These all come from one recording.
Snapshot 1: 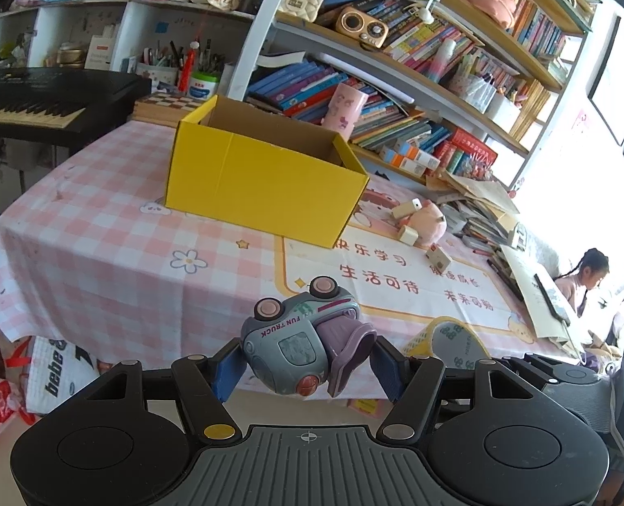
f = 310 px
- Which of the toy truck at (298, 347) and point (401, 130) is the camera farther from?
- Point (401, 130), it's more distant.
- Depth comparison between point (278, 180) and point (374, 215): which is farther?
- Point (374, 215) is further.
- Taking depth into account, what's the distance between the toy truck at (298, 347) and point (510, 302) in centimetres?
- The distance is about 62.7 cm.
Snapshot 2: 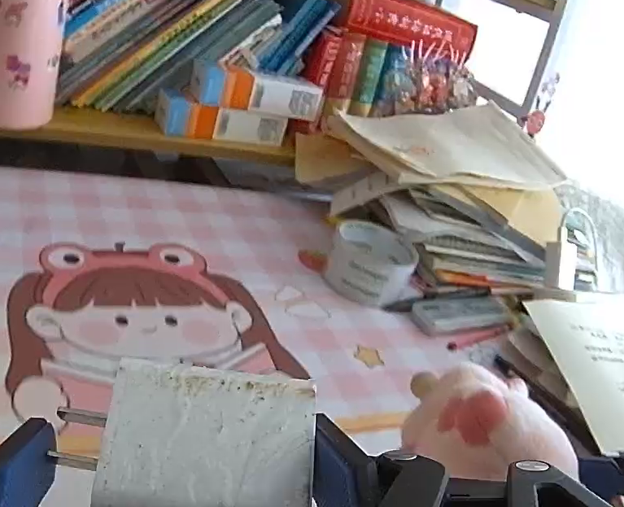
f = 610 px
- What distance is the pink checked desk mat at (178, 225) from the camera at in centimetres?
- Around 55.9 cm.
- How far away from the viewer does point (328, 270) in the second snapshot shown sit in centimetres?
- Maybe 55.3 cm.
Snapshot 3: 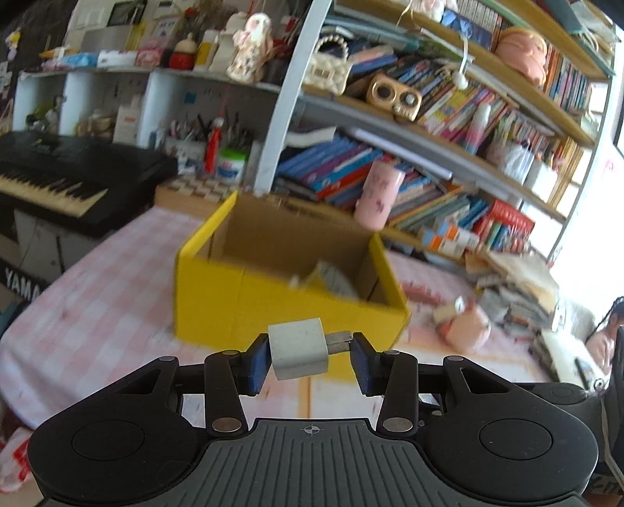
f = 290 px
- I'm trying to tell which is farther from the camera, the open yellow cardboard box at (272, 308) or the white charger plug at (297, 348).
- The farther one is the open yellow cardboard box.
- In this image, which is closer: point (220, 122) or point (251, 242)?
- Pretty sure it's point (251, 242).
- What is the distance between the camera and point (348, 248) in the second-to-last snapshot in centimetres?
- I'd say 53.1 cm.
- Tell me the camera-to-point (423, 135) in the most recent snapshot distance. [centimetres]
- About 62.5 cm.
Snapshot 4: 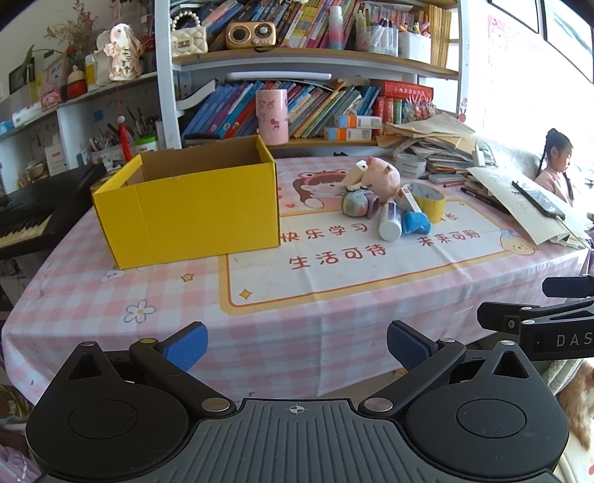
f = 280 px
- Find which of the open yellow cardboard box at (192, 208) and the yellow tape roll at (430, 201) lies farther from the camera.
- It's the yellow tape roll.
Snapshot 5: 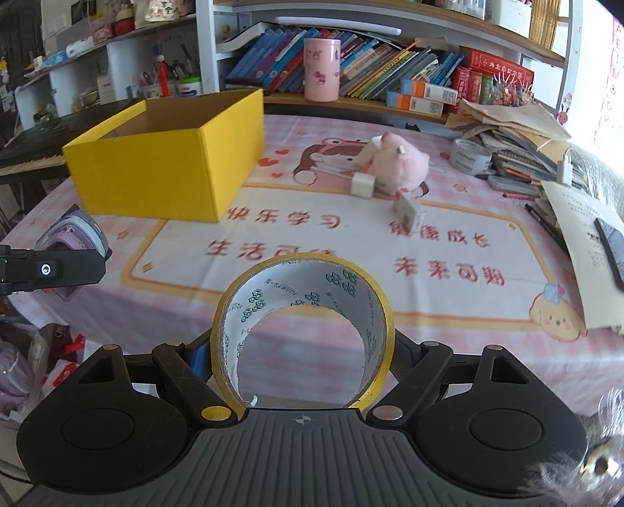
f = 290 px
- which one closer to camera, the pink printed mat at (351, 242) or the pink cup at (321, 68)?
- The pink printed mat, it seems.
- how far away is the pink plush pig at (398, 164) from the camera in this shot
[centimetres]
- Estimated at 33.8 cm.
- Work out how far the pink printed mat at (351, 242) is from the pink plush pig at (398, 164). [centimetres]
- 12.4 cm
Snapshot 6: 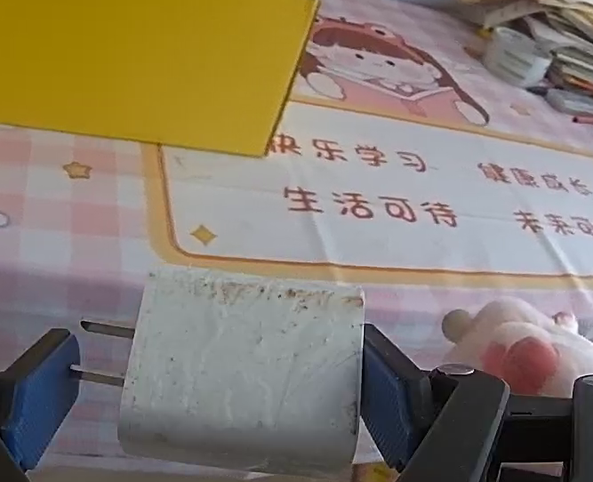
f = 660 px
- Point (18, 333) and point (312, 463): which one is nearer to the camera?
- That would be point (312, 463).
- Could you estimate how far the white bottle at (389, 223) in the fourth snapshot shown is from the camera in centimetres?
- Close to 37.2 cm.
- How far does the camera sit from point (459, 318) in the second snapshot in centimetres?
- Roughly 55.2 cm from the viewpoint.
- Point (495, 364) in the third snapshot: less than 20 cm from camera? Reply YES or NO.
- NO.
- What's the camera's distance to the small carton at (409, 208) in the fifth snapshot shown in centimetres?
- I'd estimate 32.0 cm.
